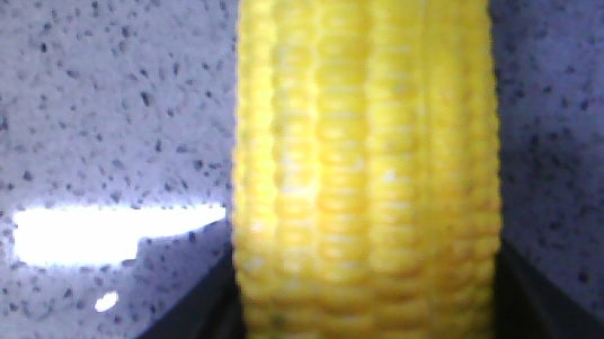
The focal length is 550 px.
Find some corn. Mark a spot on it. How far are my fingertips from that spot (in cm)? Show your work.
Where the fingertips would meet: pixel (371, 282), depth ≈ 11.7 cm
Corn: pixel (366, 215), depth ≈ 8.1 cm
Ahead = object depth - fingertip depth = 8.1 - 11.7 = -3.6 cm
Right of the fingertips ≈ -0.2 cm
Down from the fingertips ≈ -1.9 cm
Total distance = √(ahead² + right² + down²) = √((-3.6)² + (-0.2)² + (-1.9)²) = 4.1 cm
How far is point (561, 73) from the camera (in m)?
0.132
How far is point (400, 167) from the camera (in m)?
0.082
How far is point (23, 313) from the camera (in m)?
0.132
